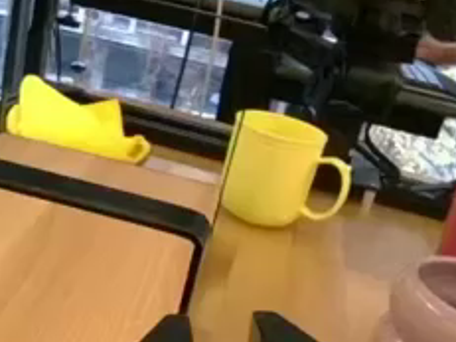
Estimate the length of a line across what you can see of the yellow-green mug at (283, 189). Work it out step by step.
Actual size ≈ 10.4 cm
Endpoints: (274, 227), (301, 121)
Size in the image = √((301 − 274)² + (227 − 121)²) = 109 px
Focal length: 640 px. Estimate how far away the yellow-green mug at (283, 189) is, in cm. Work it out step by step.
Distance = focal length × actual size ÷ size in the image = 640 × 10.4 ÷ 109 = 61.1 cm
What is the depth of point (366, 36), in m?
0.63
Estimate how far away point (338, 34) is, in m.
0.64
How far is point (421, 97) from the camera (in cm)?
111.6
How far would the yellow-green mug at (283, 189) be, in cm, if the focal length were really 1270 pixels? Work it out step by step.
Distance = focal length × actual size ÷ size in the image = 1270 × 10.4 ÷ 109 = 121.2 cm
